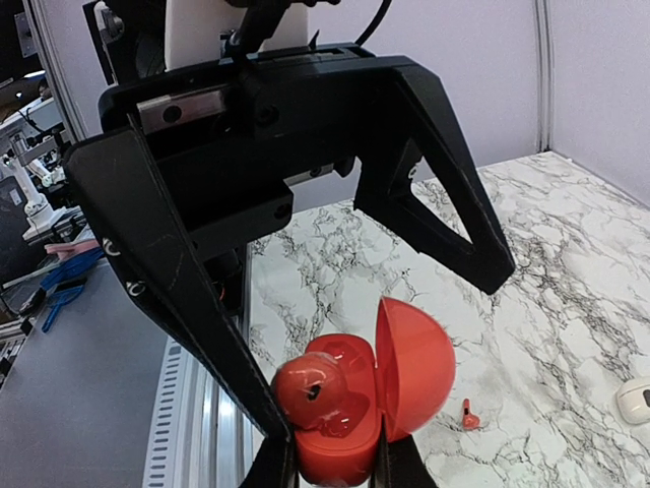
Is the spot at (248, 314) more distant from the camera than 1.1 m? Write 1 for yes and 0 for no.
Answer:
0
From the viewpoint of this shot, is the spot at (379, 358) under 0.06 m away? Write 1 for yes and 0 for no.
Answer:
0
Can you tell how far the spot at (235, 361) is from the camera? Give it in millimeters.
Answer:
67 mm
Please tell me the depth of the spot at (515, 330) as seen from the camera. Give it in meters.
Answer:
0.34 m
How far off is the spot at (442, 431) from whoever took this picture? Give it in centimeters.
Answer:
27 cm
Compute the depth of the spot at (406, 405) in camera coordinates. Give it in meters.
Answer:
0.06 m
